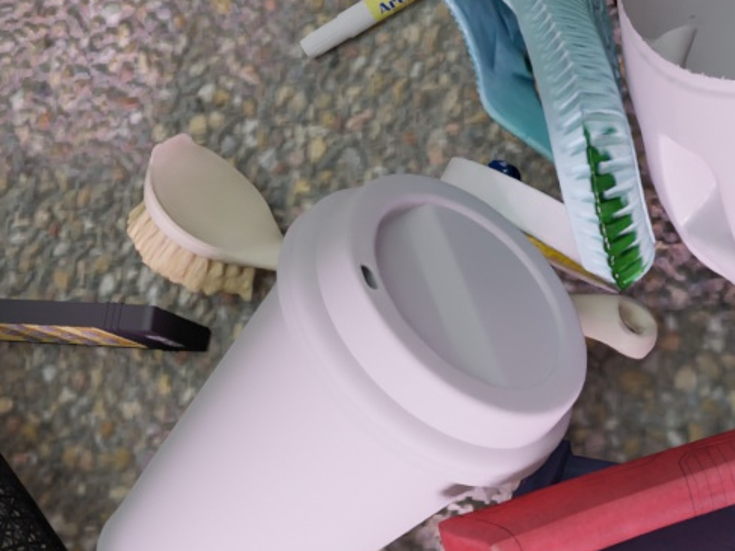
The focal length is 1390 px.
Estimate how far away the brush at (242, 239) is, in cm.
63.6
